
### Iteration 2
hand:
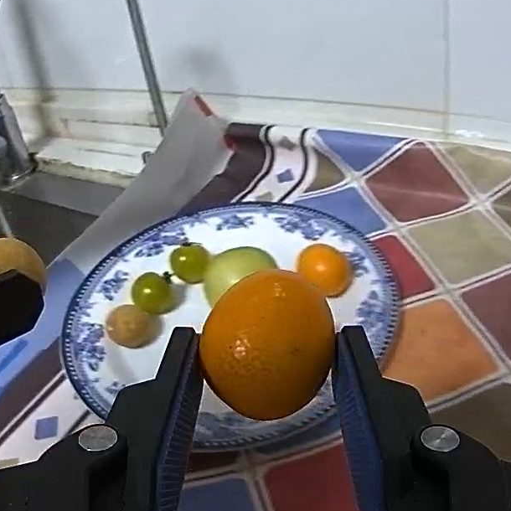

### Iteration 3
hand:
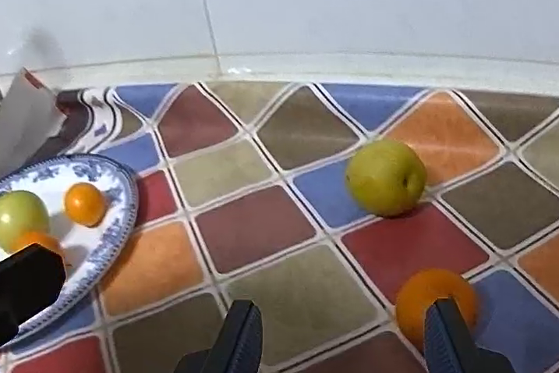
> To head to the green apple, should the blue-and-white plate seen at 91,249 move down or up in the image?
up
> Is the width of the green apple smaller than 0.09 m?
yes
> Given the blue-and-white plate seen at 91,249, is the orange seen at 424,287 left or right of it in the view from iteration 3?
right
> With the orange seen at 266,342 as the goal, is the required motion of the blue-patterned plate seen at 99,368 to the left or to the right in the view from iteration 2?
right
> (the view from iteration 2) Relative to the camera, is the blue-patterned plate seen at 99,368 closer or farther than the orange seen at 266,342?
farther
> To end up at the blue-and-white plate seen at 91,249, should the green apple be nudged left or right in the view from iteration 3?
left
